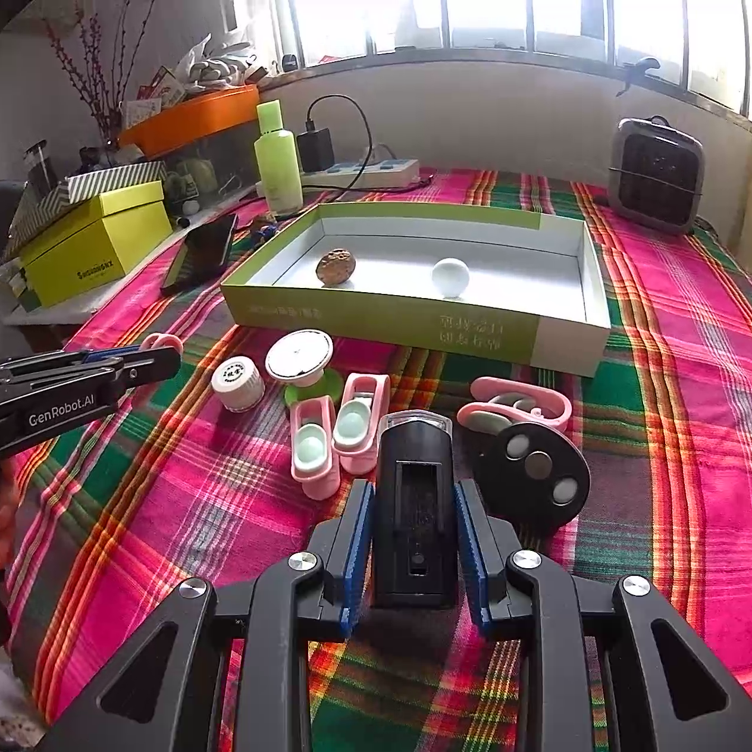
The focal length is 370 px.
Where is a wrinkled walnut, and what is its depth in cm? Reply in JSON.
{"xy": [337, 264], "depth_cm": 24.5}
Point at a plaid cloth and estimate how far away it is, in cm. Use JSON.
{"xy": [172, 479], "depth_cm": 16.2}
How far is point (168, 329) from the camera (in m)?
0.259
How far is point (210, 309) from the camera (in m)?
0.265
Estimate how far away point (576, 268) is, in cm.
25.8
